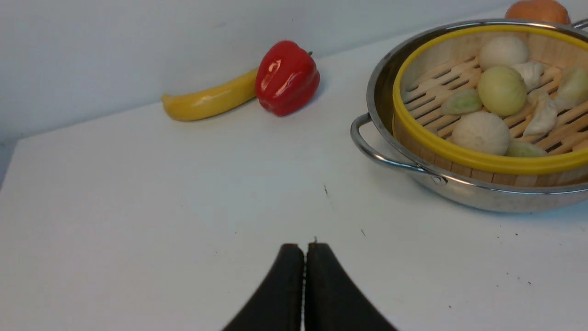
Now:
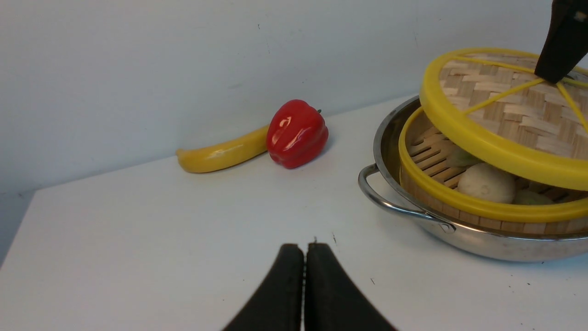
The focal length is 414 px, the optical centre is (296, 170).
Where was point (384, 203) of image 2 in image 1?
[376, 156]
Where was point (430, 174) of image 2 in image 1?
[423, 123]
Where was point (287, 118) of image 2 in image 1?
[277, 62]
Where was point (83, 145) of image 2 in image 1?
[63, 92]
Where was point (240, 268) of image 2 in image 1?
[231, 219]
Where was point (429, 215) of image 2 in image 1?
[421, 168]
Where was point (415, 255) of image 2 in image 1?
[405, 206]
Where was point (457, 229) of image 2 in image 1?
[449, 181]
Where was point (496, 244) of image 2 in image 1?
[487, 196]
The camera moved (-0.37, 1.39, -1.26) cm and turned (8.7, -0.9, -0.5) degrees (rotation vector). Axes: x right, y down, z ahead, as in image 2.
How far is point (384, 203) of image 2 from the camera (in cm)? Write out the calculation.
In image 1: (376, 156)
Lens distortion: small
Without the rotation = (376, 156) rotated by (-8.7, 0.9, 0.5) degrees = (383, 220)
Parallax in y = 220 - 203 = 17 px
Pixels from centre = 220 - 170 = 50 px
Depth = (focal length · move down - pixels from centre · move ahead) / parallax = (414 · 1.39 - 50 · (-1.26)) / 17 = (575.46 - (-63)) / 17 = 638.46 / 17 = 37.6 cm
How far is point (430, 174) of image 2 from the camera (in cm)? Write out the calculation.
In image 1: (423, 123)
Lens distortion: small
Without the rotation = (423, 123) rotated by (-8.7, 0.9, 0.5) degrees = (430, 187)
Parallax in y = 187 - 174 = 13 px
Pixels from centre = 187 - 170 = 17 px
Depth = (focal length · move down - pixels from centre · move ahead) / parallax = (414 · 1.39 - 17 · (-1.26)) / 13 = (575.46 - (-21.42)) / 13 = 596.88 / 13 = 45.9 cm
